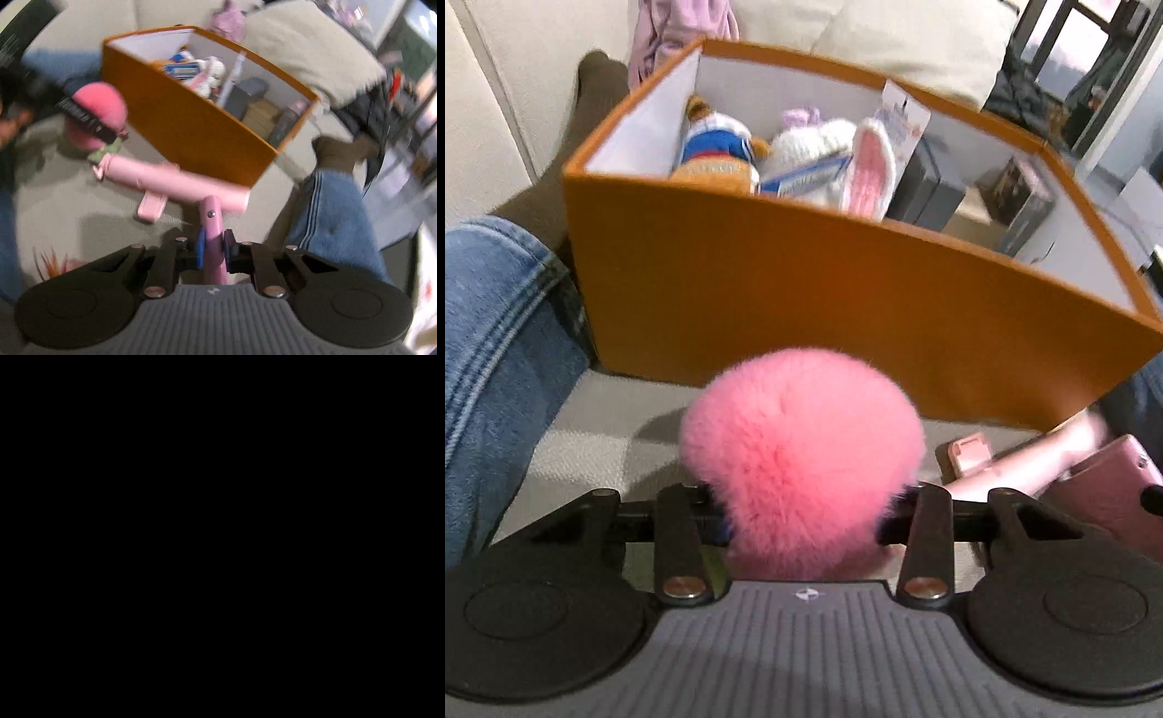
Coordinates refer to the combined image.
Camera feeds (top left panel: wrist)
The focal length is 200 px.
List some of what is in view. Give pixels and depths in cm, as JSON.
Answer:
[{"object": "pale cushion", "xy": [76, 207], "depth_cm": 21.2}, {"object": "pink tube", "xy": [177, 180], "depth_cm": 22.2}, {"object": "flat pink case", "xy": [214, 232], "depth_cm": 13.8}]

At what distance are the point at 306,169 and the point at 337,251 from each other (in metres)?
0.245

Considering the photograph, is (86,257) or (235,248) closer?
(235,248)

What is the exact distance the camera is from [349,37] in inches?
17.66

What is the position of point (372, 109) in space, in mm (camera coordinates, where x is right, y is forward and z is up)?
(525, 504, 248)

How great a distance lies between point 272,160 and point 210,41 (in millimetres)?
319

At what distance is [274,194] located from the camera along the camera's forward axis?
30.6cm

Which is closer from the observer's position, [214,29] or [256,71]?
[256,71]

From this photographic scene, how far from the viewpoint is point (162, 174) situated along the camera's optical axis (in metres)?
0.223

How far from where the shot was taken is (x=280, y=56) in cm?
46.9

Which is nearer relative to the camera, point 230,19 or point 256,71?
point 256,71

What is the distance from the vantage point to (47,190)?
20.8 centimetres

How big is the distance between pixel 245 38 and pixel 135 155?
0.500m

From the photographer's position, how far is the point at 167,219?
23.9 centimetres

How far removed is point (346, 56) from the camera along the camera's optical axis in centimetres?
44.0

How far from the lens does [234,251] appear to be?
9.8 centimetres

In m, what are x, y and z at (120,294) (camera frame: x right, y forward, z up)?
(-0.029, 0.050, -0.033)

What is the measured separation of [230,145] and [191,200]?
0.074 m
